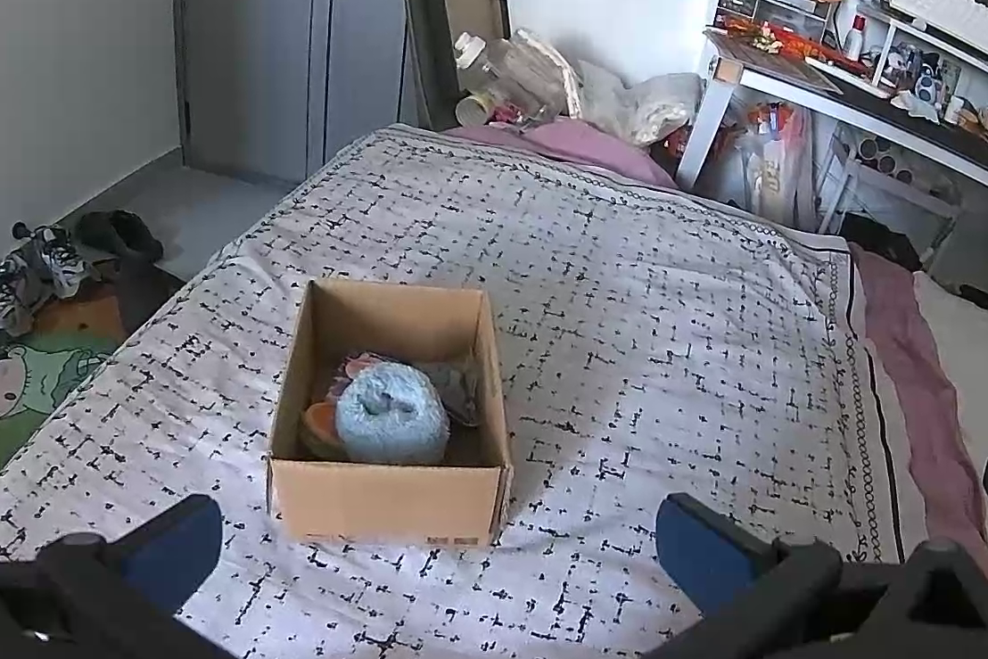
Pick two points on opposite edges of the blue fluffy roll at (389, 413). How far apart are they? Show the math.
Actual size ≈ 7.7 cm
Opposite edges: (335, 413), (446, 413)
Apparent size = 446 − 335 = 111 px
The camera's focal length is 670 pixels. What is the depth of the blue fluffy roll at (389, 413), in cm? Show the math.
Depth = focal length × actual size ÷ apparent size = 670 × 7.7 ÷ 111 = 46.5 cm
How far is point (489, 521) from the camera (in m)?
0.440
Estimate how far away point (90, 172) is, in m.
1.545
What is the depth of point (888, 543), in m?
0.487
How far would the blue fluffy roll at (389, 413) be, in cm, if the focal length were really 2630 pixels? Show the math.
Depth = focal length × actual size ÷ apparent size = 2630 × 7.7 ÷ 111 = 182.4 cm
